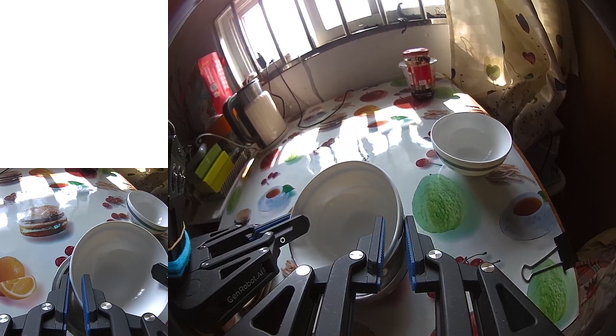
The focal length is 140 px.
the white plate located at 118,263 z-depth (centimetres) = 16.8
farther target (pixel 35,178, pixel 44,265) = pixel 35,178
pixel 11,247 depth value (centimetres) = 21.3
